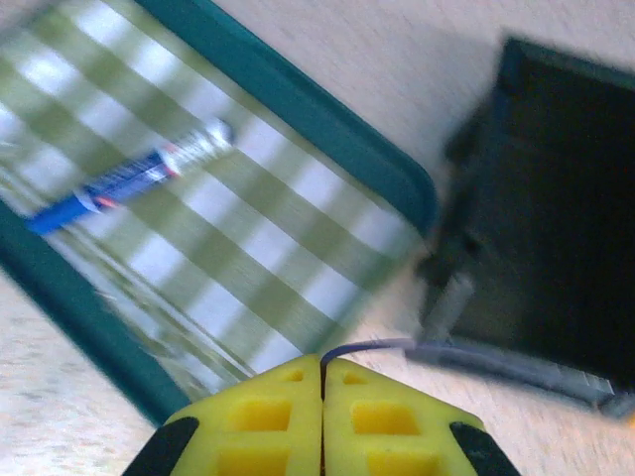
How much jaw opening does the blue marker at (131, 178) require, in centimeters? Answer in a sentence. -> A grasp on the blue marker at (131, 178) requires a jaw opening of about 2.0 centimeters.
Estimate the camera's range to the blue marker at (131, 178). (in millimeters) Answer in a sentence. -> The depth of the blue marker at (131, 178) is 230 millimeters.
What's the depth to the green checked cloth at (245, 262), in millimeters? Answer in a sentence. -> Along the camera's viewing axis, the green checked cloth at (245, 262) is 237 millimeters out.
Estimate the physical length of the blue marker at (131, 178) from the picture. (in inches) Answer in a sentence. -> In real life, the blue marker at (131, 178) is about 5.2 inches long.
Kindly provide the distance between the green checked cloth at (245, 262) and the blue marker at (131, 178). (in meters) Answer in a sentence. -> The distance of the green checked cloth at (245, 262) from the blue marker at (131, 178) is about 0.084 meters.
